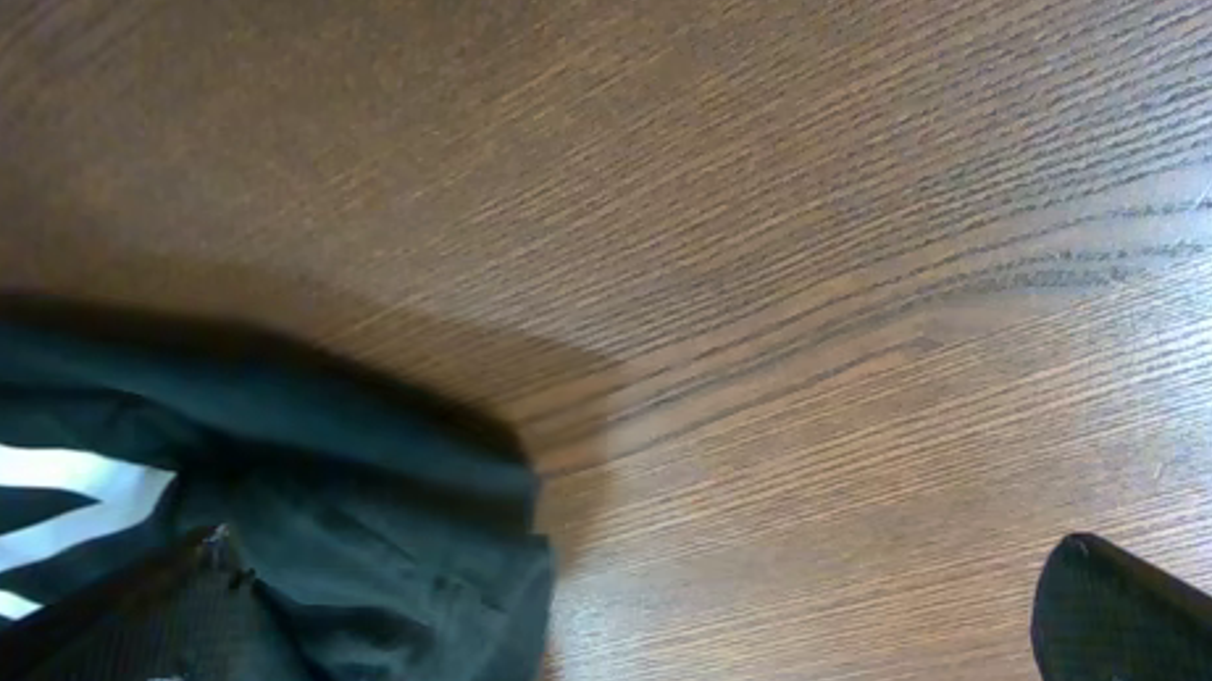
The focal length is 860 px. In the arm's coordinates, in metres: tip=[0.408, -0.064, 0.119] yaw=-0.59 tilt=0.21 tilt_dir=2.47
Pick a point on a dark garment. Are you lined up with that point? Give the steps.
Dark garment: pixel (80, 448)
Spot straight below the gripper: (751, 198)
Offset right in the image: about -0.214 m
Offset up in the image: about -0.100 m
Image right, in the arm's axes = (cos(yaw), sin(yaw)) = (cos(-0.59), sin(-0.59)) = (0.831, -0.556)
Image up, in the arm's axes = (-sin(yaw), cos(yaw)) = (0.556, 0.831)
Move = offset right * image right + offset up * image up = -0.214 * (0.831, -0.556) + (-0.100) * (0.556, 0.831) = (-0.233, 0.036) m
New position = tip + move = (0.408, -0.064) + (-0.233, 0.036) = (0.175, -0.028) m
Length of the move = sqrt((-0.233)^2 + 0.036^2) = 0.236 m
Lined up (within 0.02 m)? 0.236 >= 0.02, so no
